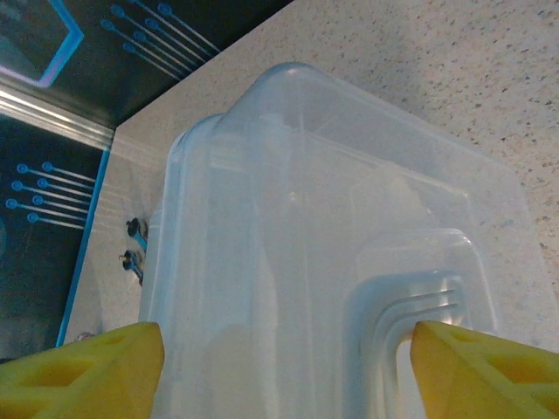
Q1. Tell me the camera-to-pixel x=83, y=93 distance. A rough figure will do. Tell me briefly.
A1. The camera is 644 millimetres from pixel x=83, y=93.

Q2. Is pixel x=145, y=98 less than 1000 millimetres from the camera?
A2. Yes.

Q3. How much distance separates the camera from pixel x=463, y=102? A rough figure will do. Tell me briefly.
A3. It's roughly 221 millimetres from the lens.

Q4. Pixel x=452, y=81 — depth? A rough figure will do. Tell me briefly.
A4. I'd estimate 229 millimetres.

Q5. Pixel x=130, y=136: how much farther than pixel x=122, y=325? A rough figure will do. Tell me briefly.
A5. Roughly 187 millimetres farther from the camera.

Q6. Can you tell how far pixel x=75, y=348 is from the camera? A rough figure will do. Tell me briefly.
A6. Roughly 75 millimetres.

